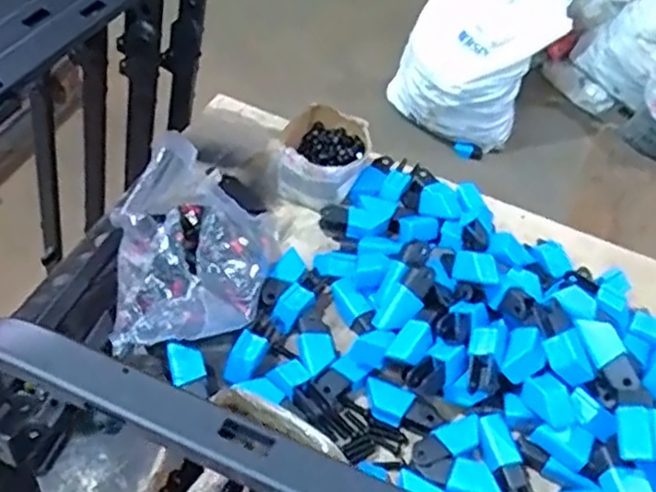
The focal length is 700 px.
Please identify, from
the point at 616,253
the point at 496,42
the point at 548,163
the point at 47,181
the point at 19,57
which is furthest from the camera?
the point at 548,163

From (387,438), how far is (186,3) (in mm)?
555

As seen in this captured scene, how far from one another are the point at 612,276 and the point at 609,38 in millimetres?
1899

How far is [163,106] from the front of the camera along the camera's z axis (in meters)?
0.958

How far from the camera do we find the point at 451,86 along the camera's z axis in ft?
6.804

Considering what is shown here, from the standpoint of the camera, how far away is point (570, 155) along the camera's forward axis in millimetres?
2361

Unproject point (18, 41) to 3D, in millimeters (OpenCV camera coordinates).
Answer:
(-274, -182, 624)

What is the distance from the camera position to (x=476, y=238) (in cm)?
84.1

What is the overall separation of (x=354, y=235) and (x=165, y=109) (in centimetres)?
32.3

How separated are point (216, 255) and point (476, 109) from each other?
156.0 cm

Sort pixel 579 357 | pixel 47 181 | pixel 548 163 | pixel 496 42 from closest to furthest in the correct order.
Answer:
pixel 579 357 < pixel 47 181 < pixel 496 42 < pixel 548 163

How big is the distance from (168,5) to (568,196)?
1.633 metres

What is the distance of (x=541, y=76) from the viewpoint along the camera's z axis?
269.0cm

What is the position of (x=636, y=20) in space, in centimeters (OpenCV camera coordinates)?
(103.9, -76.0, 237.4)

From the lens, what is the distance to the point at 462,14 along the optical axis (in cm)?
205.6

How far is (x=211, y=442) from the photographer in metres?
0.376

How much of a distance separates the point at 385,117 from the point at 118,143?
114.1 centimetres

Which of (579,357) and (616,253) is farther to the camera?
(616,253)

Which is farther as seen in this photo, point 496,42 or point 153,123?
point 496,42

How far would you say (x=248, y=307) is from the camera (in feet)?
2.546

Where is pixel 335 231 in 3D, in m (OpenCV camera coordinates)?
(0.010, -0.018, 0.885)

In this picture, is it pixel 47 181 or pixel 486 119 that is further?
pixel 486 119

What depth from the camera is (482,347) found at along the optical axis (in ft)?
2.349
